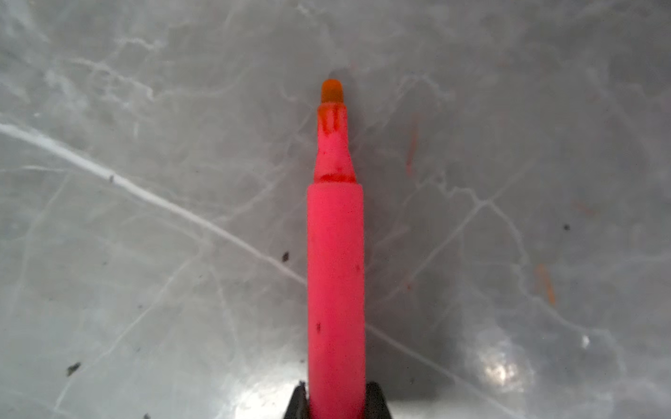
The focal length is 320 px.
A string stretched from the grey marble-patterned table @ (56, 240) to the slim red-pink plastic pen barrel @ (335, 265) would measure ten centimetres.
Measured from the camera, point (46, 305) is eleven centimetres away.
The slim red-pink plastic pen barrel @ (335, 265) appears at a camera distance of eight centimetres.
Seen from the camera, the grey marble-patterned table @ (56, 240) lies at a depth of eleven centimetres.
